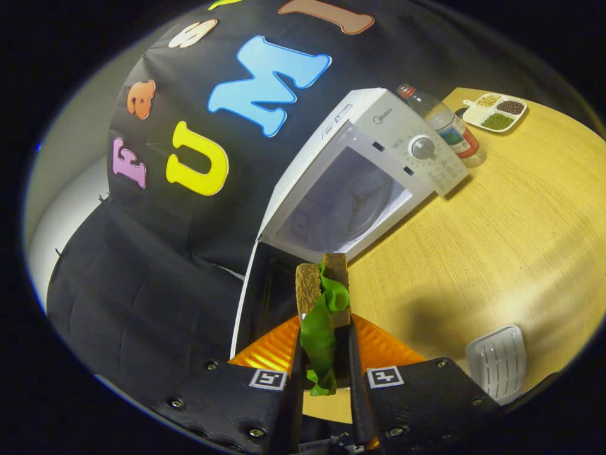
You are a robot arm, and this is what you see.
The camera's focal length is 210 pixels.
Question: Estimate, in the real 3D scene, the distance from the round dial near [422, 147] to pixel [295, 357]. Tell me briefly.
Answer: roughly 0.321 m

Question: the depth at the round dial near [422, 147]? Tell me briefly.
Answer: That's 0.247 m.

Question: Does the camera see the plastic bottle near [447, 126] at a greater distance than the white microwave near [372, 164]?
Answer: no

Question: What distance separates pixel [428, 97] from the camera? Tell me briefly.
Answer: Somewhere near 0.216 m.

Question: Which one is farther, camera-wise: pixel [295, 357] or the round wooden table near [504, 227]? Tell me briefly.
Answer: The round wooden table near [504, 227], I'd say.

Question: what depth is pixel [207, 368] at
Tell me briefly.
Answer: Pixel [207, 368] sits about 0.058 m away.

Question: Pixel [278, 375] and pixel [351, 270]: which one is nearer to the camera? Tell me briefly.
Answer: I'd say pixel [278, 375].

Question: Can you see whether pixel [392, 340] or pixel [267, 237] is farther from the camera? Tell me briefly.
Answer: My answer is pixel [267, 237].

